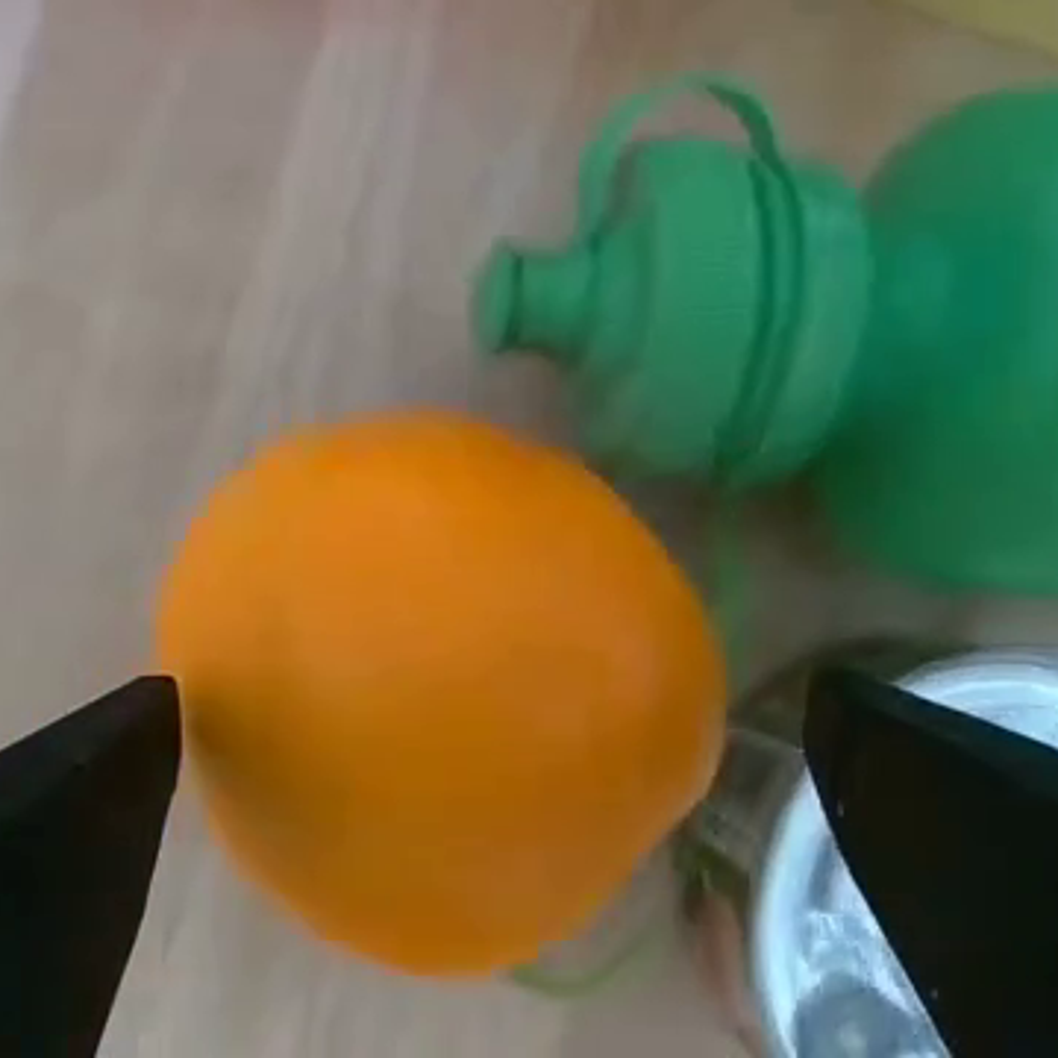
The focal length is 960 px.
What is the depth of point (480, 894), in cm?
10.8
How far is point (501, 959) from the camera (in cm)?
11.1
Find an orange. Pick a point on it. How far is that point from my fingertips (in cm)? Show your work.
Where the fingertips would meet: at (493, 705), depth ≈ 11.0 cm
Orange: at (442, 692), depth ≈ 10.6 cm
Ahead = object depth − fingertip depth = 10.6 − 11.0 = -0.4 cm
Right of the fingertips ≈ -0.6 cm
Down from the fingertips ≈ -0.2 cm
Straight-line distance = √(ahead² + right² + down²) = √((-0.4)² + (-0.6)² + (-0.2)²) = 0.7 cm
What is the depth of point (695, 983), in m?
0.175
